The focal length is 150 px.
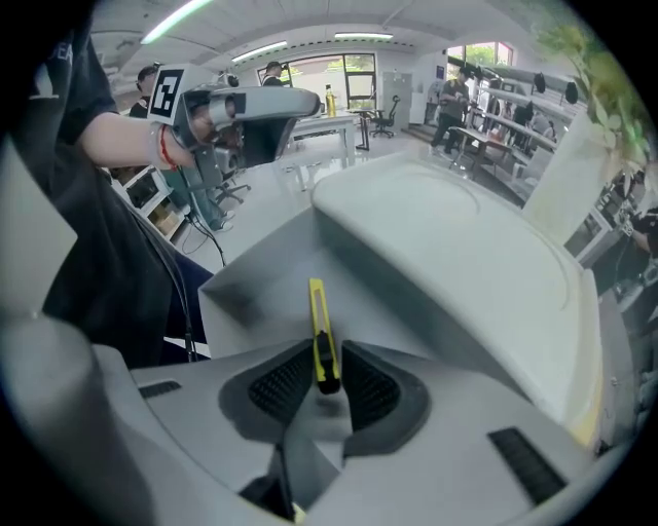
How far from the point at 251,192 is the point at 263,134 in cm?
245.2

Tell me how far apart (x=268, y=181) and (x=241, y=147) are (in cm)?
255.1

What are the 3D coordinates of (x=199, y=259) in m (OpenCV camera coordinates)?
(-1.554, -0.049, 1.511)

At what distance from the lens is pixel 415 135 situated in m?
3.367

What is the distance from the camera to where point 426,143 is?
115.44 inches

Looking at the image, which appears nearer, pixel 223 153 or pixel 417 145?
pixel 223 153

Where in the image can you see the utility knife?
[319, 314]

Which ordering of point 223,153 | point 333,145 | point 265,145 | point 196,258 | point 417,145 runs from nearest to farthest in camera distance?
point 223,153 → point 265,145 → point 333,145 → point 196,258 → point 417,145

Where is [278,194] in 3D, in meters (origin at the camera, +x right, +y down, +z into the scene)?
(-0.717, -0.940, 1.938)

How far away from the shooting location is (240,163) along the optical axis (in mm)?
168

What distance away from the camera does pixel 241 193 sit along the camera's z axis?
6.993 ft

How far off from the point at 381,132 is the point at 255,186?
3.683 meters

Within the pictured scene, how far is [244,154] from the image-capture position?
16.1 centimetres

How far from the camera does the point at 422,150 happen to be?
2592mm

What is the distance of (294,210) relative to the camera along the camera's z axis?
1694mm

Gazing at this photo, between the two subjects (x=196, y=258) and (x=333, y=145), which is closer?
(x=333, y=145)

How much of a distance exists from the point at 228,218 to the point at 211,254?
1.781 feet

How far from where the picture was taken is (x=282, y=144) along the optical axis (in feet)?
0.540
